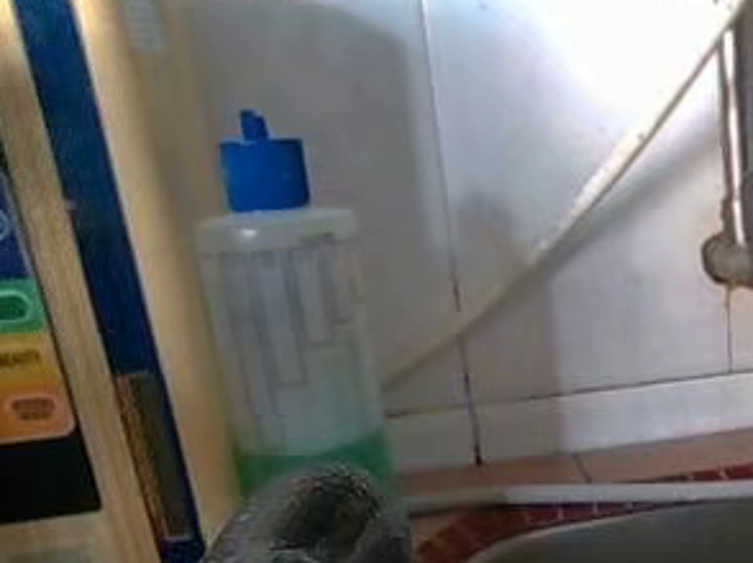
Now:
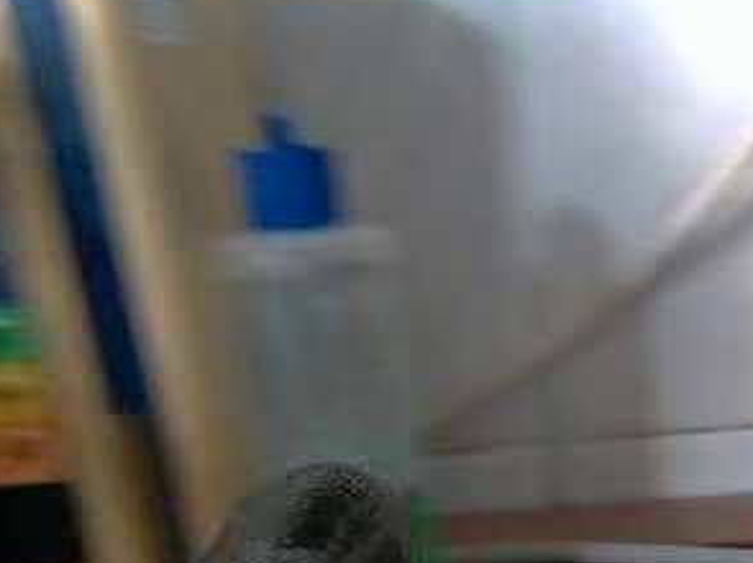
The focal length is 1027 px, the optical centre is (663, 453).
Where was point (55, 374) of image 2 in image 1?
[59, 341]
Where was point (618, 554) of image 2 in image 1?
[541, 494]
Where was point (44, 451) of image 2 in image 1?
[51, 410]
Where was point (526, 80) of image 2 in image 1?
[433, 81]
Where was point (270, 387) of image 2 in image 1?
[257, 344]
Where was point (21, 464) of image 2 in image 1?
[30, 423]
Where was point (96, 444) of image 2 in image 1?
[98, 401]
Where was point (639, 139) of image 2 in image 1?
[535, 132]
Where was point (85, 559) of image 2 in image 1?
[89, 506]
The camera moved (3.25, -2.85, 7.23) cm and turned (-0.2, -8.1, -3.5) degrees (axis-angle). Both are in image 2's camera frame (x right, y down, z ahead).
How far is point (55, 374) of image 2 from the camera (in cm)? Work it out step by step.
In image 1: (59, 341)
Lens distortion: small
Without the rotation = (59, 341) rotated by (0.2, 8.1, 3.5) degrees = (248, 315)
Parallax in x = 248 - 55 = 193 px
Pixels from centre = 248 - 663 = -415 px
Depth = (focal length × move right - pixels from centre × move ahead) / parallax = (1027 × 3.25 - (-415) × 7.23) / 193 = (3337.75 - (-3000.45)) / 193 = 6338.2 / 193 = 32.8 cm
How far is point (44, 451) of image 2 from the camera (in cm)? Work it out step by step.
In image 1: (51, 410)
Lens distortion: small
Without the rotation = (51, 410) rotated by (0.2, 8.1, 3.5) degrees = (237, 379)
Parallax in x = 237 - 44 = 193 px
Pixels from centre = 237 - 663 = -426 px
Depth = (focal length × move right - pixels from centre × move ahead) / parallax = (1027 × 3.25 - (-426) × 7.23) / 193 = (3337.75 - (-3079.98)) / 193 = 6417.73 / 193 = 33.3 cm
